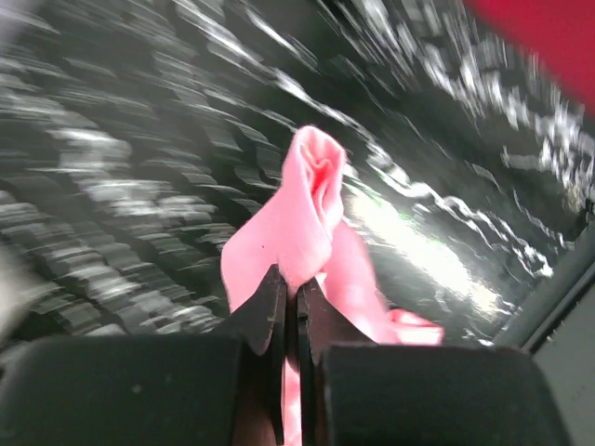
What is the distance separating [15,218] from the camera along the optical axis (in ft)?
1.478

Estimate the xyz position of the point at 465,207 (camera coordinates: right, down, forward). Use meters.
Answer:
(0.188, -0.021, 0.407)

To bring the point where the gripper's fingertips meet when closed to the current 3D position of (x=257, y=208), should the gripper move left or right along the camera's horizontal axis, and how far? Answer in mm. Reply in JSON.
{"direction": "left", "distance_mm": 47}

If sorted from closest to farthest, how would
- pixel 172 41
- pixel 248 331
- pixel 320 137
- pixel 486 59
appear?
pixel 248 331 < pixel 320 137 < pixel 486 59 < pixel 172 41

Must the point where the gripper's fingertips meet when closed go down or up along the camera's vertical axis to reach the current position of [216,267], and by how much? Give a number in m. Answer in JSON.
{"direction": "down", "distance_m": 0.029}

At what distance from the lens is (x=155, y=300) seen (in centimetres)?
43.9

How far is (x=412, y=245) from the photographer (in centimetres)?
41.3

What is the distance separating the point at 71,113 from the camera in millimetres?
441

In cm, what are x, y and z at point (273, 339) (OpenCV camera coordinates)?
(-0.5, 2.3, 7.3)

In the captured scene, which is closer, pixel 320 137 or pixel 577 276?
pixel 320 137

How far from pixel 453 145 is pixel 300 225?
0.344 meters

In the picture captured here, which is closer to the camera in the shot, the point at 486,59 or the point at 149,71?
the point at 486,59

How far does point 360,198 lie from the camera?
1.364 feet

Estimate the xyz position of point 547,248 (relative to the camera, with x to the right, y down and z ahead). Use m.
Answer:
(0.278, 0.025, 0.402)

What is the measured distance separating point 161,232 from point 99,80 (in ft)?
0.660

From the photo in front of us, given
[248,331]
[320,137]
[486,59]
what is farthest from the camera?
[486,59]

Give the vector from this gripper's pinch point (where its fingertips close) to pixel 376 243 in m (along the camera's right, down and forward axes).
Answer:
(0.091, 0.001, 0.267)

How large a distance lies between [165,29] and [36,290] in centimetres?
35.9

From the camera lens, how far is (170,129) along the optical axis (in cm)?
43.1

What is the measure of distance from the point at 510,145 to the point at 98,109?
19.13 inches

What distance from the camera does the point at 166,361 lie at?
32 millimetres

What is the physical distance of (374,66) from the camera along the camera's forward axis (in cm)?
41.0

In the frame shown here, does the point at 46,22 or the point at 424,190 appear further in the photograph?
the point at 46,22

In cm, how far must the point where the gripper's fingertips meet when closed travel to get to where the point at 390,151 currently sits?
30.1

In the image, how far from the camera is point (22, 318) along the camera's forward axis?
1.486 feet

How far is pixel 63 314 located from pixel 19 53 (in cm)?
32.8

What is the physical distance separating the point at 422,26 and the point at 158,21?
12.15 inches
